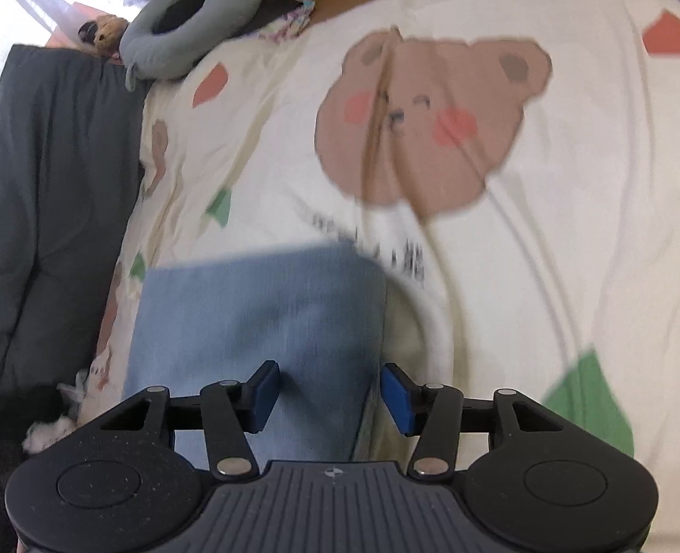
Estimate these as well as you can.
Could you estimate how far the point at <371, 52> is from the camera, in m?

It's 0.264 m away.

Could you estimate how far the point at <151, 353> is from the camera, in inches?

It's 7.5 in away.

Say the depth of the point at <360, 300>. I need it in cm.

14.1 cm.

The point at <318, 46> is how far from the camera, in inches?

It's roughly 12.7 in from the lens.

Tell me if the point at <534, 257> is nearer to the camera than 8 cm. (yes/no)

no

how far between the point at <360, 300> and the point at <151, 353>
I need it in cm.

14.8 cm

